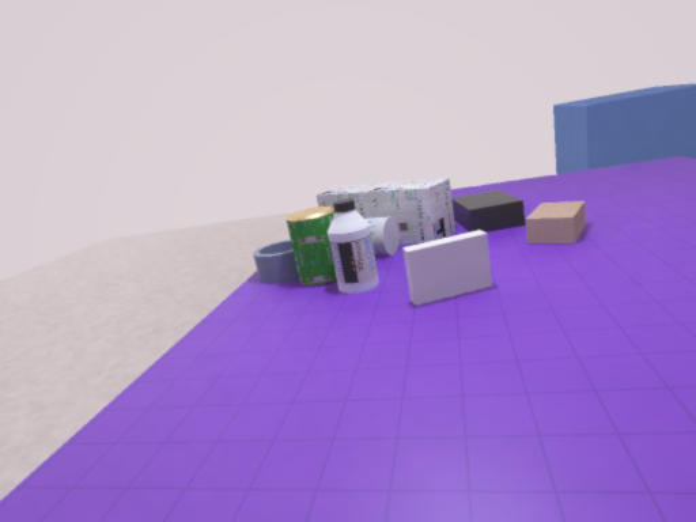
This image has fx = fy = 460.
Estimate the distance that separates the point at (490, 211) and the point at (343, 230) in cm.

31.7

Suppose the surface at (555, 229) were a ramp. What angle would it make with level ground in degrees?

90

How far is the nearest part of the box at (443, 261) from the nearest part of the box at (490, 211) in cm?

23.3

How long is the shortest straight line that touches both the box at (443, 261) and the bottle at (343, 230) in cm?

8.1

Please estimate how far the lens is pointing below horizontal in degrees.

17

